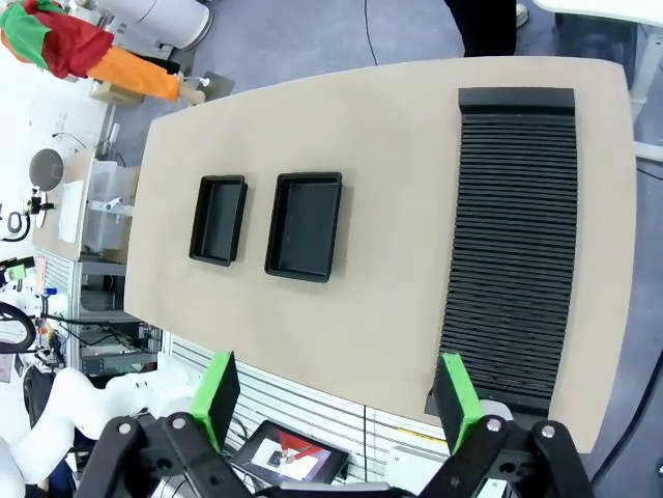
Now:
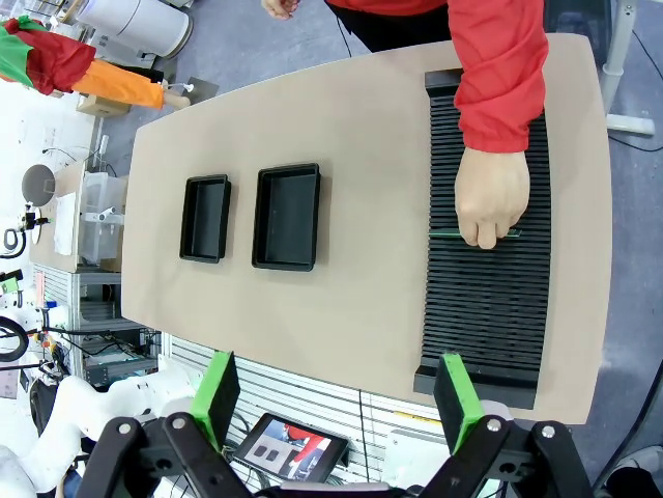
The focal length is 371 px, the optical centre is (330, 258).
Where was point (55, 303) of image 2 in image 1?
[55, 290]
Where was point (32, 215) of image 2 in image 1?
[38, 199]
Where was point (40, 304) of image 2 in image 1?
[40, 290]
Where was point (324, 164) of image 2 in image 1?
[348, 174]
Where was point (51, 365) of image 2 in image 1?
[47, 352]
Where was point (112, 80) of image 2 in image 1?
[128, 68]
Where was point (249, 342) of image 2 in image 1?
[254, 349]
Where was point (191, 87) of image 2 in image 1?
[207, 81]
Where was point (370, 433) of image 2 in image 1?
[371, 447]
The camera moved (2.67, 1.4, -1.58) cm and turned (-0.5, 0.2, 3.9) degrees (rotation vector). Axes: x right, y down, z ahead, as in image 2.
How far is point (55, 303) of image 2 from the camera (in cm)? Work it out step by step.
Match in image 1: (55, 290)
Lens distortion: too large to triangulate
Depth by eye ≈ 171.7 cm
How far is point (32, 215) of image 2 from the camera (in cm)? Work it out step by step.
Match in image 1: (38, 199)
Lens distortion: too large to triangulate
Depth by eye ≈ 141.8 cm
